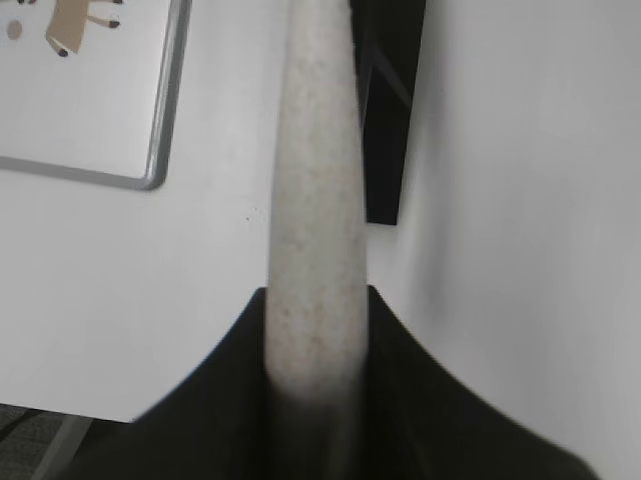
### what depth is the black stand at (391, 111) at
Maybe 31.1cm.

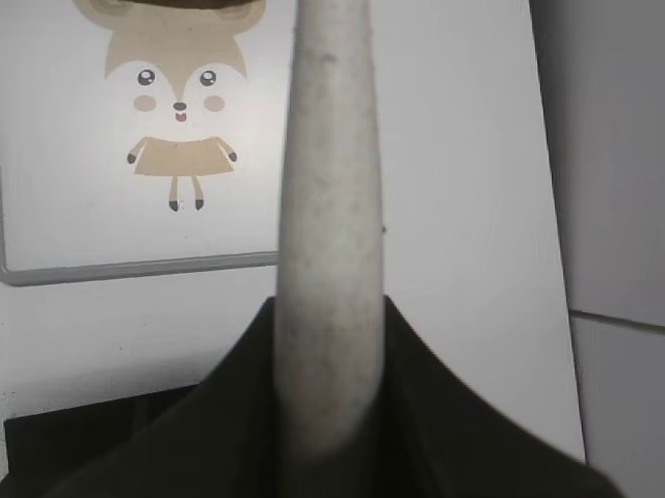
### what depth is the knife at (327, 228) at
Maybe 8.3cm.

